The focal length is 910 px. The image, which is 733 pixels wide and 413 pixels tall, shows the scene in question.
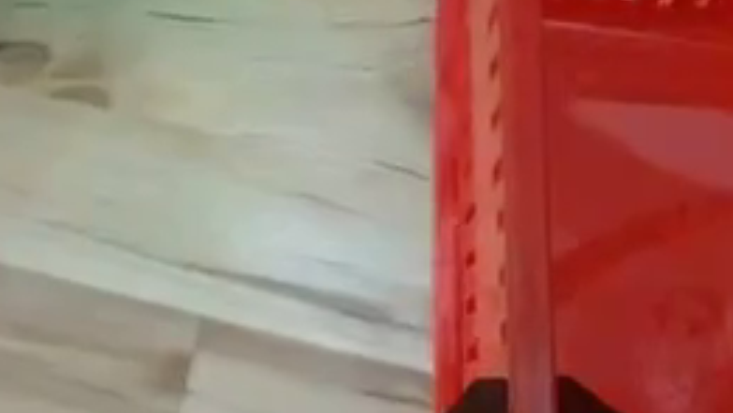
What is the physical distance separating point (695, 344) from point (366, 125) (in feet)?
0.311

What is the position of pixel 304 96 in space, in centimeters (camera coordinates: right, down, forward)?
(-1.5, -2.7, 22.7)

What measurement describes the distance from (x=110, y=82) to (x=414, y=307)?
96 mm

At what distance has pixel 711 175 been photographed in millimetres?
179

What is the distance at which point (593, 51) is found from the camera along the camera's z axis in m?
0.182

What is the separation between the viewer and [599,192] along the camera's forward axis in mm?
175

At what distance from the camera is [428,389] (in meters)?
0.211

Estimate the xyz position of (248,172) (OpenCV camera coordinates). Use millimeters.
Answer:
(-28, -8, 227)

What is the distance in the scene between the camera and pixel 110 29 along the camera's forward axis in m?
0.240

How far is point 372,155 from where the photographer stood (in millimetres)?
222

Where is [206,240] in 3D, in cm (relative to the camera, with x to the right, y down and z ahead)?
(-3.9, 0.9, 22.7)

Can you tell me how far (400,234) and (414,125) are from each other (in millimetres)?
27

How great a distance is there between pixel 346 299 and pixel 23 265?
0.273 ft

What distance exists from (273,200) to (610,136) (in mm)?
86

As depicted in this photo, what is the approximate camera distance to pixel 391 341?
8.45 inches

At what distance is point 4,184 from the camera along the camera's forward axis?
0.240 metres

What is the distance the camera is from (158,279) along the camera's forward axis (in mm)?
228

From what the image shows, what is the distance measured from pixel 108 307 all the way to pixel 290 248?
0.048 m
